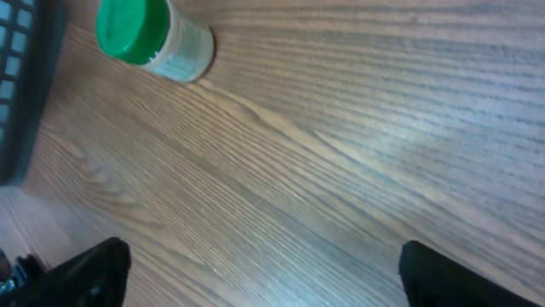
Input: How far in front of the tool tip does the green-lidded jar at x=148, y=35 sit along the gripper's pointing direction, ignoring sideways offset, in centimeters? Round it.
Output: About 16 centimeters, forward only.
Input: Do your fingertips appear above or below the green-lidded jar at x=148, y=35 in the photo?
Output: The fingertips appear below the green-lidded jar at x=148, y=35 in the photo.
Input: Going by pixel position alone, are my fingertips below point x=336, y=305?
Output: No.
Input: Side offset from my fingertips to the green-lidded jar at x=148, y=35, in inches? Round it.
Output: Something like 4 inches to the left.
